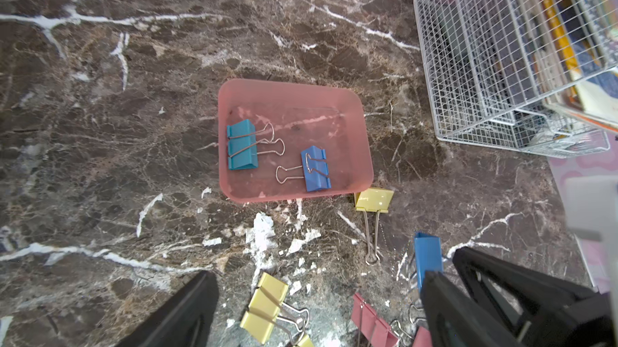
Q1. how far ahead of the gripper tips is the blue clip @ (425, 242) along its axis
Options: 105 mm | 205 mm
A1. 105 mm

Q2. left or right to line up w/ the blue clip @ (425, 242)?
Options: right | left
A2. right

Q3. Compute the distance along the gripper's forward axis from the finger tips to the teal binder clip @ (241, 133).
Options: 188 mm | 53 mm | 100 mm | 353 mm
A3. 188 mm

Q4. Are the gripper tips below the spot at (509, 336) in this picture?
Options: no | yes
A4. no

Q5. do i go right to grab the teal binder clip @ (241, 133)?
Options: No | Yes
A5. No

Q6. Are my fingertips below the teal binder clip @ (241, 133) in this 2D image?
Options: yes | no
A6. yes

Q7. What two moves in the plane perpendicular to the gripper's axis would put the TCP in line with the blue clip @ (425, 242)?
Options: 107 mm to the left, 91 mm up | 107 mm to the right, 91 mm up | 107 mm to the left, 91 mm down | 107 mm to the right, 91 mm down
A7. 107 mm to the right, 91 mm down

